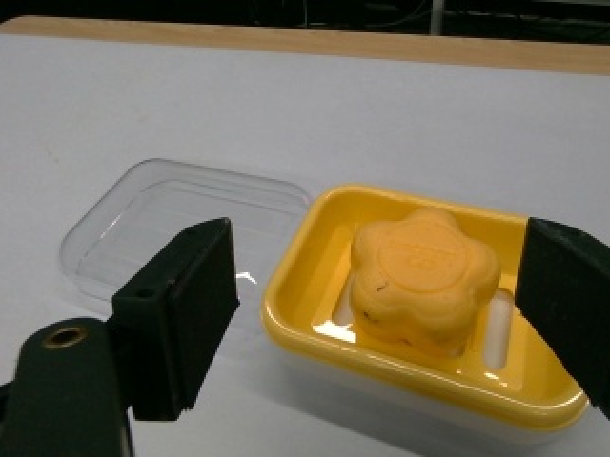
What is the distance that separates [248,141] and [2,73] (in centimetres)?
31.1

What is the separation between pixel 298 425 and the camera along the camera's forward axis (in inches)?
6.95

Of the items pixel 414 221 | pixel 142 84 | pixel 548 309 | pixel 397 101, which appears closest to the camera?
pixel 548 309

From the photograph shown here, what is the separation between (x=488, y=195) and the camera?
243 millimetres

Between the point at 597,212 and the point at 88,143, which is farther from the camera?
the point at 88,143

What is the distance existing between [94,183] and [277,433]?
22.1cm

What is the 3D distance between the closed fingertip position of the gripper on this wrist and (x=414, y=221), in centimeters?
7.5

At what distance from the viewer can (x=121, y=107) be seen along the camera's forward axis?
0.37 metres

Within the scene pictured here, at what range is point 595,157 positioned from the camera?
25.1cm

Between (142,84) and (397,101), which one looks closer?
(397,101)

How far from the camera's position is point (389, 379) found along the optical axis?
0.15 metres

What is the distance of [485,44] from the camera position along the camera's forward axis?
0.39 meters

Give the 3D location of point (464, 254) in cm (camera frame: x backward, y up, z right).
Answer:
(-16.4, -1.1, 6.5)

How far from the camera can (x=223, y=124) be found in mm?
329

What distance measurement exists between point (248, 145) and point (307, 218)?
4.90 inches

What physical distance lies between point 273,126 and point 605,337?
0.921ft

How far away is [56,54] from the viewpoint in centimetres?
46.1

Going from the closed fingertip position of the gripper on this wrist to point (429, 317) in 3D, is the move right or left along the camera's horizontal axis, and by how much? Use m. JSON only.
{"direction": "right", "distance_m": 0.028}

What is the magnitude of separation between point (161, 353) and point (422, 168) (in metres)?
0.23

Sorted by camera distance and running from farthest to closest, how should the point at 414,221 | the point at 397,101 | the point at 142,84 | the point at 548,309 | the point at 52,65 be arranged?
the point at 52,65 → the point at 142,84 → the point at 397,101 → the point at 414,221 → the point at 548,309

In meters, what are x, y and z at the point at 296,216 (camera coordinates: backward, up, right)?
(-0.254, 0.008, -0.005)

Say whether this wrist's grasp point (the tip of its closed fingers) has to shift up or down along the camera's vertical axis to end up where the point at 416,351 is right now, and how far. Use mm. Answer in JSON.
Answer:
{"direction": "down", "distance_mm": 43}

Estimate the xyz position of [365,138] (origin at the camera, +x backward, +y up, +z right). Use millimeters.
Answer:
(-295, 65, 44)

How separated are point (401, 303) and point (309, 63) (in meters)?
0.28

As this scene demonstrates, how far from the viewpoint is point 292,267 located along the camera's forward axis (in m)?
0.19

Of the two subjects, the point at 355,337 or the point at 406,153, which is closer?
the point at 355,337

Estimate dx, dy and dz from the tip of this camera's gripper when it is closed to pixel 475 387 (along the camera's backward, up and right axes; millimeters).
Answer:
(-28, -49, 41)
